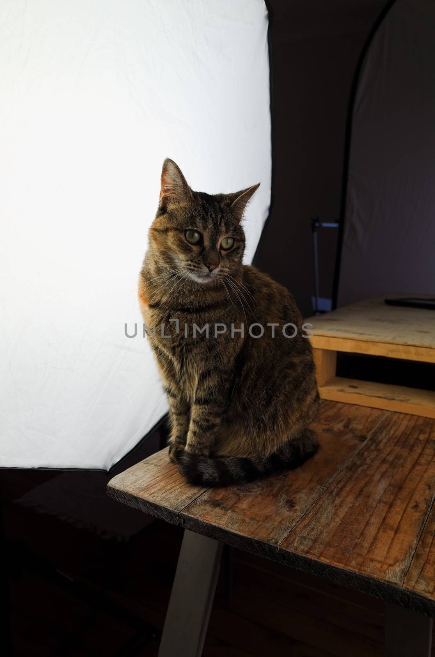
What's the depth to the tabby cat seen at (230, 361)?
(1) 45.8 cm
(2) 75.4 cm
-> 2
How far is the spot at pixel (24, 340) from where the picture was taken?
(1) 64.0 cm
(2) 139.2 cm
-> 1
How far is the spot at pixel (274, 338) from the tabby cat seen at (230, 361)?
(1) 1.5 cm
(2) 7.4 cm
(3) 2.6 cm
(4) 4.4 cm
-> 2
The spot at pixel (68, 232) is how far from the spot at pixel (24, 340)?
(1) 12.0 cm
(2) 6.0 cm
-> 1
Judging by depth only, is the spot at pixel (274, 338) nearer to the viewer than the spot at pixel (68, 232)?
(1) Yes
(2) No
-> 2
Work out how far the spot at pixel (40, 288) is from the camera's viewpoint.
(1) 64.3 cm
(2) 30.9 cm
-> 1
